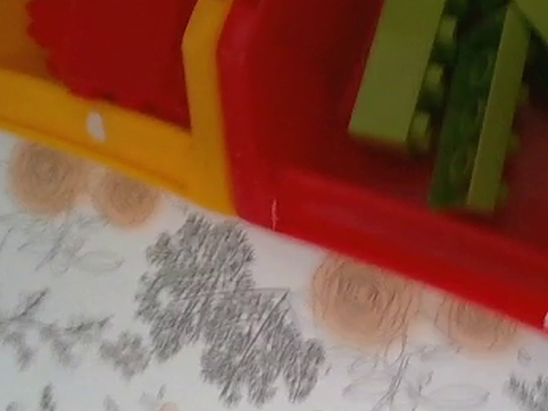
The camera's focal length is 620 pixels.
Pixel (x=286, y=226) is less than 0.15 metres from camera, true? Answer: Nope
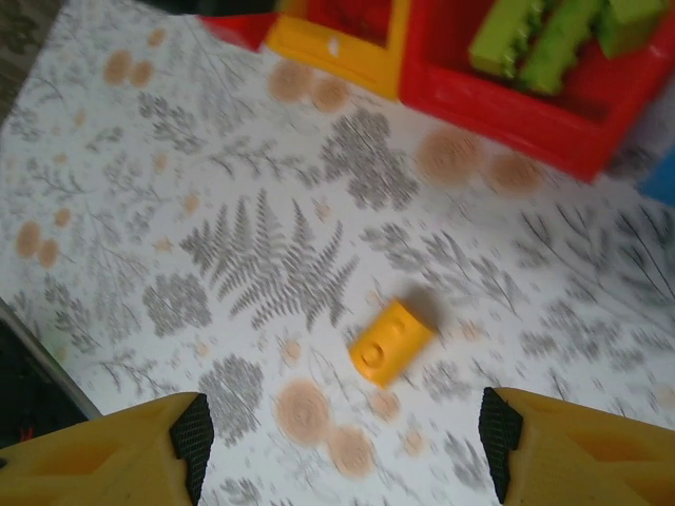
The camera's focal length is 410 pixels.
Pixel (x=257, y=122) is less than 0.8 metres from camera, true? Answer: Yep
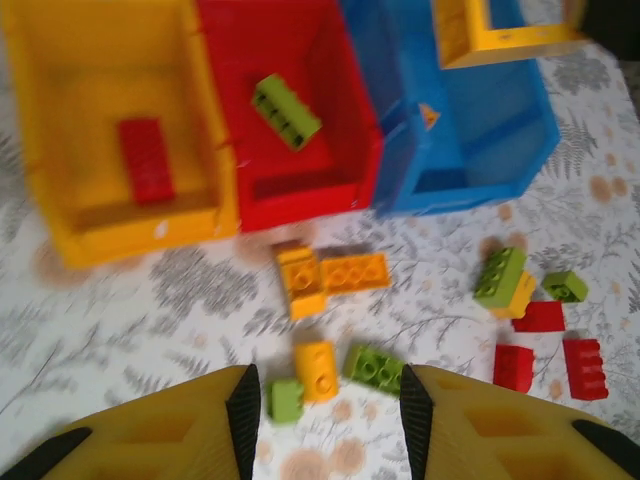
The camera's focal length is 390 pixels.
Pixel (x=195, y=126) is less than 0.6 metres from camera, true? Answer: Yep
